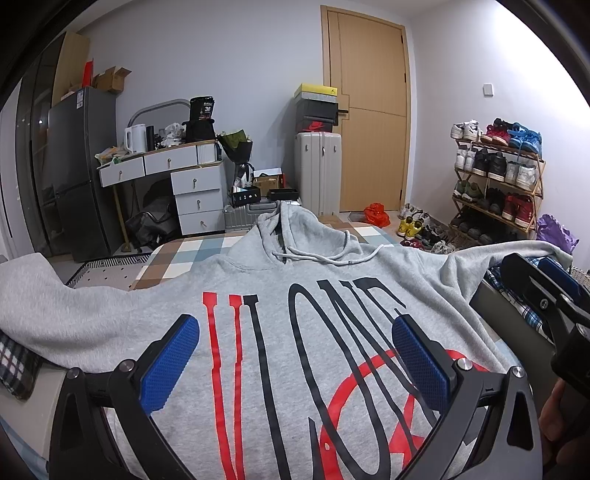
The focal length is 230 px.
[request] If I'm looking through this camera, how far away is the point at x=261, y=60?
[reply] Approx. 1.28 meters.
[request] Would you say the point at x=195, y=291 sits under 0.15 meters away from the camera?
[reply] No.
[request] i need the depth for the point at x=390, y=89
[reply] Approx. 1.54 meters.
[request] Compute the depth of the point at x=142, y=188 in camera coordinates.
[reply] Approx. 1.52 meters.
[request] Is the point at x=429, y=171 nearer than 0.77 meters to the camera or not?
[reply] No.
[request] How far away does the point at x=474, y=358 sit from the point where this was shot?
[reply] Approx. 0.21 meters.
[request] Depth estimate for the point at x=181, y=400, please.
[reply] Approx. 0.17 meters.
